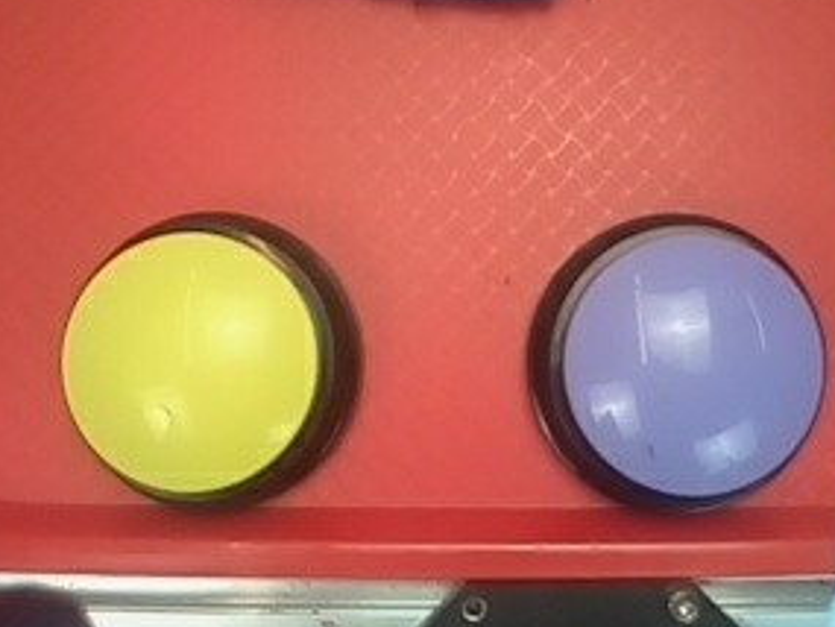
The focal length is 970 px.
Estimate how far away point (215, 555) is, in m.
0.273
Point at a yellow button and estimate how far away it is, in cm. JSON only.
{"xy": [191, 341], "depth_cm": 24.9}
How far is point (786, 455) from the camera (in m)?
0.257
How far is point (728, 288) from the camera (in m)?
0.258
